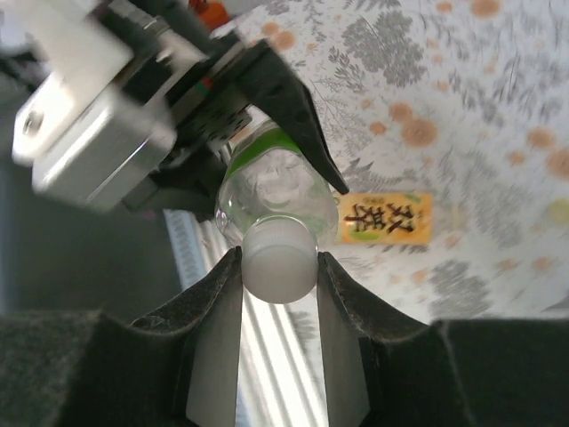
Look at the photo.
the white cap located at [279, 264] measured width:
3 centimeters.
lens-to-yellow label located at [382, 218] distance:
39 centimeters.
